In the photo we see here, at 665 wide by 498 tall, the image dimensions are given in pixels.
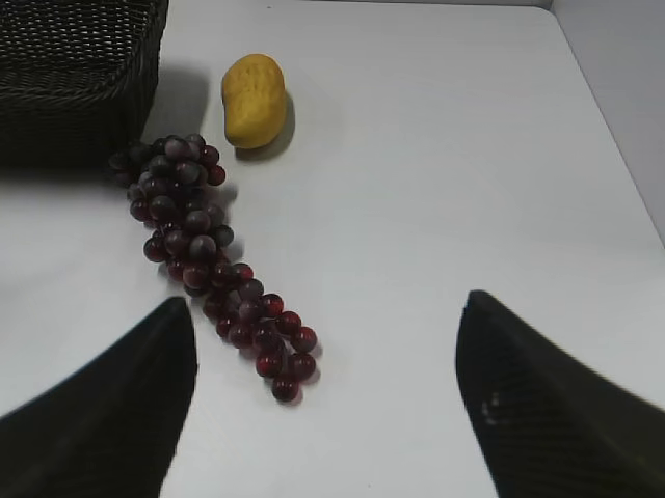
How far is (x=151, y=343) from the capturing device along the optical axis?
0.095m

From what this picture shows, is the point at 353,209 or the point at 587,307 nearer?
the point at 587,307

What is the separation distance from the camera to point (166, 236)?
14.01 inches

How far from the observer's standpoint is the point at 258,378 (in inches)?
13.24

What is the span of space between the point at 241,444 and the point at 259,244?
0.512ft

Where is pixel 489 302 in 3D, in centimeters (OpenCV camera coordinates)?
(3.4, 1.6, 11.1)

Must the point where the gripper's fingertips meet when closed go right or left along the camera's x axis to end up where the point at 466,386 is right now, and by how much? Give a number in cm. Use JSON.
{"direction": "right", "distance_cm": 3.1}

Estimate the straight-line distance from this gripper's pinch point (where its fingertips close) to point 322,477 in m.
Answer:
0.213

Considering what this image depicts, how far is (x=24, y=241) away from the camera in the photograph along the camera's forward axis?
1.344 feet

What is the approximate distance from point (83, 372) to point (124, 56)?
0.537 metres

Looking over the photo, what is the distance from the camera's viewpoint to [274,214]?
433 millimetres

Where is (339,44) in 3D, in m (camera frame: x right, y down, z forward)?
(0.005, -0.221, 0.606)

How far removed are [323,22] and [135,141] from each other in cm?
32.1

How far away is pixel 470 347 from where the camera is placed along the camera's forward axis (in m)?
0.112

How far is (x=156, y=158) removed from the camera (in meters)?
0.382

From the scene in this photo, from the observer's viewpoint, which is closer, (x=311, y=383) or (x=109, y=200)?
(x=311, y=383)

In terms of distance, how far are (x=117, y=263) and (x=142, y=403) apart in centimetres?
33.4

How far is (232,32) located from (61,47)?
18.7 cm

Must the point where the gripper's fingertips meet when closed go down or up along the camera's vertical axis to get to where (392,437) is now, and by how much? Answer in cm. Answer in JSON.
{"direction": "down", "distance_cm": 10.2}

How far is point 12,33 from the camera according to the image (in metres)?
0.540

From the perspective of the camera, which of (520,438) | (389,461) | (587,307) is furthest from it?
(587,307)

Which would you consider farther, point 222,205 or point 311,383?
point 222,205

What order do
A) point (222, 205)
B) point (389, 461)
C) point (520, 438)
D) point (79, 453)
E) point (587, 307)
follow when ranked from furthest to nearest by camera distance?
point (222, 205) > point (587, 307) > point (389, 461) > point (520, 438) > point (79, 453)

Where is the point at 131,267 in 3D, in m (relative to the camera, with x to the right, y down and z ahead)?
(-0.156, 0.029, 0.394)

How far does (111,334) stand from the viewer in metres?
0.357

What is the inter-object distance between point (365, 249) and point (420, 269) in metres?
0.046

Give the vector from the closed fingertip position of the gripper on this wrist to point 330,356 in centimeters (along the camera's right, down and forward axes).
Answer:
(-0.1, 6.1, 22.8)
